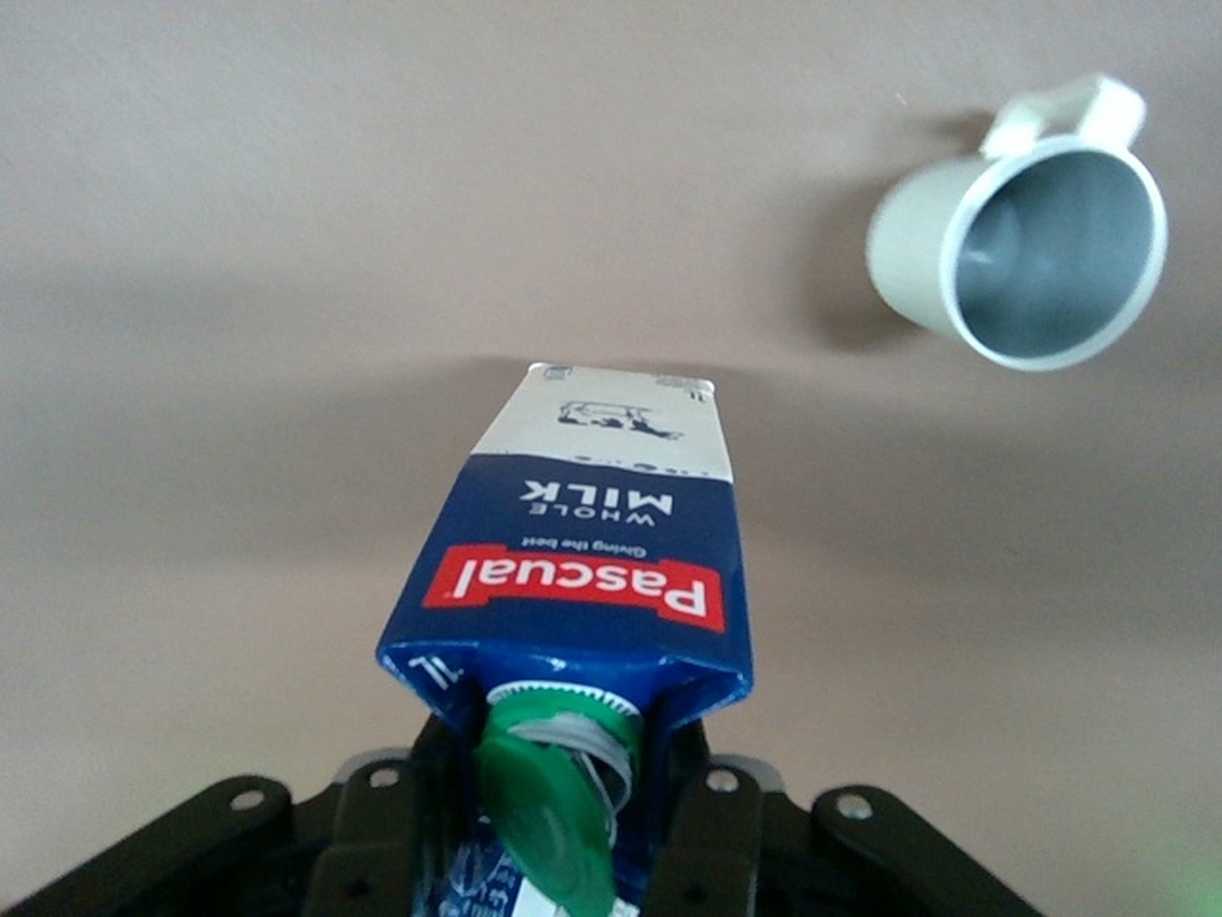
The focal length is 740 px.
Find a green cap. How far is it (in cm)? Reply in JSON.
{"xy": [545, 807], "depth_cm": 12.0}
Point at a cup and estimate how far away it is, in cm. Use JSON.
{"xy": [1024, 247], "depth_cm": 35.1}
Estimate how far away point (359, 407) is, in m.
0.388
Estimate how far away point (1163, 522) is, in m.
0.412
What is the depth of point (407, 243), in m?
0.361
